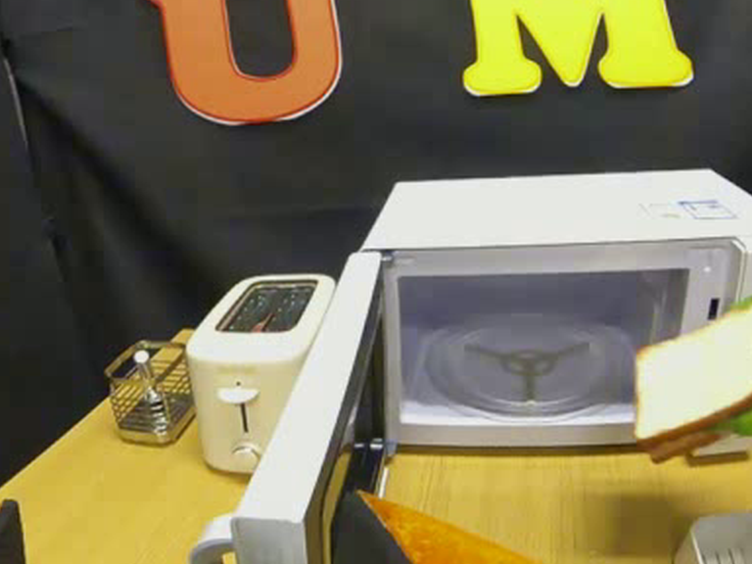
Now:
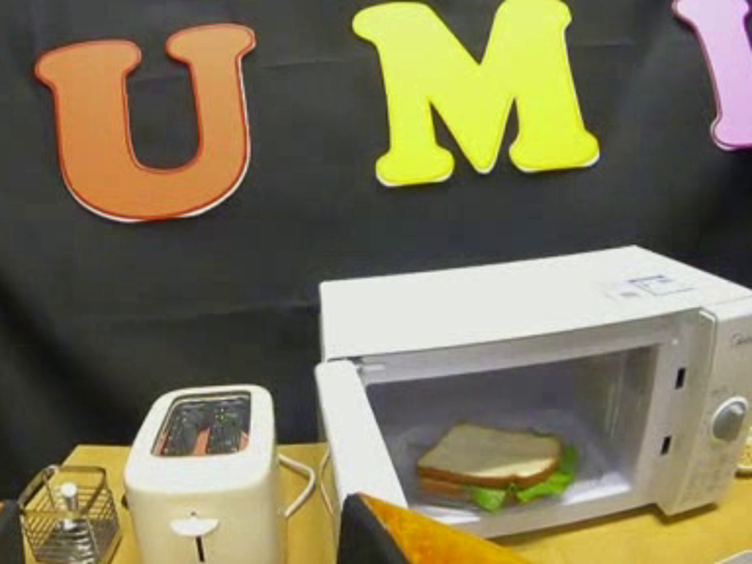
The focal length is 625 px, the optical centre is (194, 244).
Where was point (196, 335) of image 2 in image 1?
[295, 230]
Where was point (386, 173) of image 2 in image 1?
[474, 83]
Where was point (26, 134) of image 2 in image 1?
[139, 47]
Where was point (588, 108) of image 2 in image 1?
[680, 27]
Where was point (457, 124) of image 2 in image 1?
[544, 37]
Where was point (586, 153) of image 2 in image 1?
[679, 72]
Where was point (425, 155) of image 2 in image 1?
[513, 67]
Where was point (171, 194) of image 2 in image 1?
[270, 100]
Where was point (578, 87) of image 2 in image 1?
[669, 5]
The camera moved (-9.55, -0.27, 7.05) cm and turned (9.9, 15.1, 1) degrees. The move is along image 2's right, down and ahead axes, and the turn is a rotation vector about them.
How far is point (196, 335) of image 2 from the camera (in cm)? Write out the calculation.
In image 1: (295, 230)
Lens distortion: too large to triangulate
Depth by eye: about 82.3 cm
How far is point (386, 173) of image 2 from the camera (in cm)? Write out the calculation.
In image 1: (474, 83)
Lens distortion: too large to triangulate
Depth by eye: about 80.0 cm
